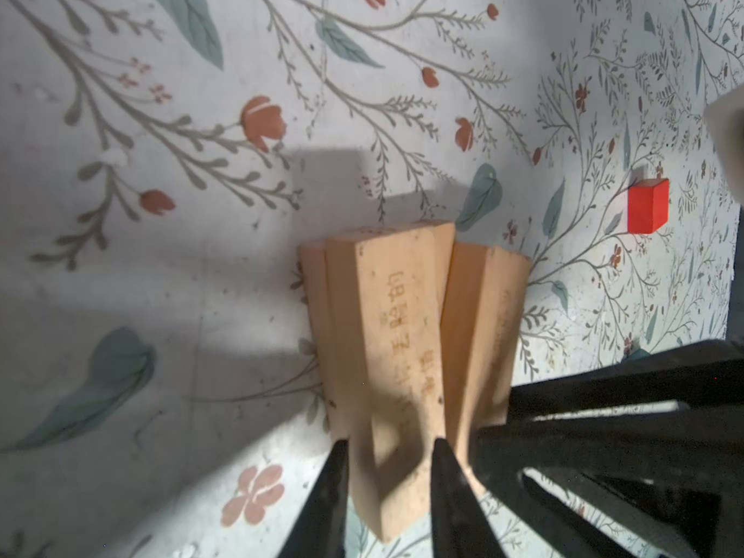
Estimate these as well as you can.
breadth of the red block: 2.7 centimetres
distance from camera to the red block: 24.0 centimetres
